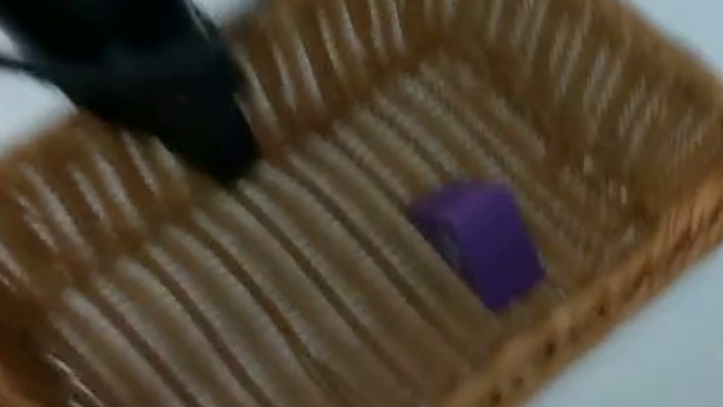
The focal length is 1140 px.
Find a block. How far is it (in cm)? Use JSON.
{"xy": [477, 234], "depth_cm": 55.2}
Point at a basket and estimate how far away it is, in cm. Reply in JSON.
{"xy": [703, 119], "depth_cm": 51.9}
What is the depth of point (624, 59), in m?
0.548
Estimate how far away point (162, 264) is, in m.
0.588
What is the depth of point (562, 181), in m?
0.621
